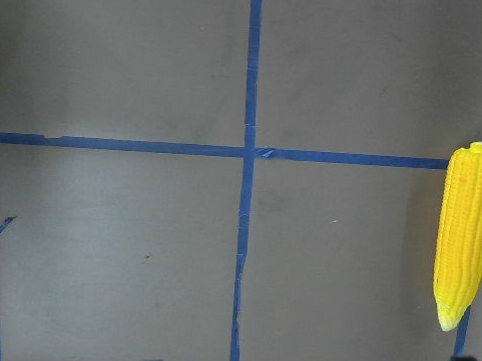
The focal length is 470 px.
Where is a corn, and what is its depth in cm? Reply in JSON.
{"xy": [475, 176], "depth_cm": 41.1}
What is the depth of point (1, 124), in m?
0.43
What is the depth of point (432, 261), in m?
0.47
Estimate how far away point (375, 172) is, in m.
0.45
